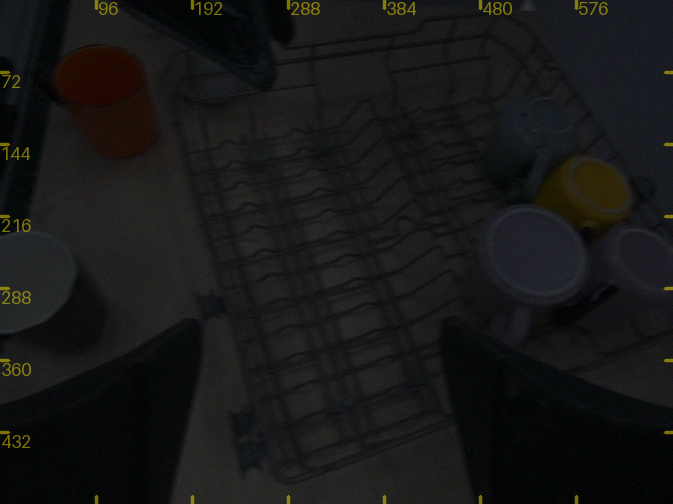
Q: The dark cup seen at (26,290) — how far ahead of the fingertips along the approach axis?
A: 0.140 m.
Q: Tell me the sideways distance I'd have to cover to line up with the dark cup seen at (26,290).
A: 0.244 m left.
